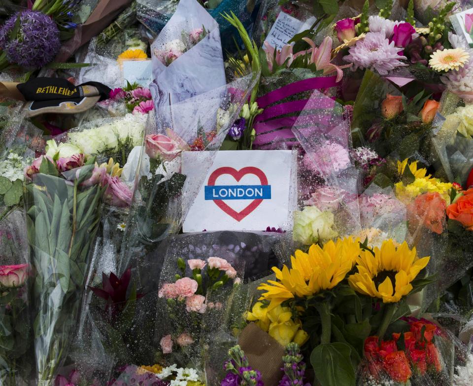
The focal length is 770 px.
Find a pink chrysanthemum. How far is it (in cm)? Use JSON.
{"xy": [375, 54], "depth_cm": 148.4}
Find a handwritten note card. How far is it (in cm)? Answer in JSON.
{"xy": [283, 30], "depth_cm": 166.4}
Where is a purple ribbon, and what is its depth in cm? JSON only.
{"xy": [296, 89], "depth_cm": 143.2}
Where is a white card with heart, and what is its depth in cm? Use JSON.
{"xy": [242, 190], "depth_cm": 134.0}
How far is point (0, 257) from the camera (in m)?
1.122
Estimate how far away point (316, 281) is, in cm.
97.7
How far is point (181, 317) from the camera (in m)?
1.069
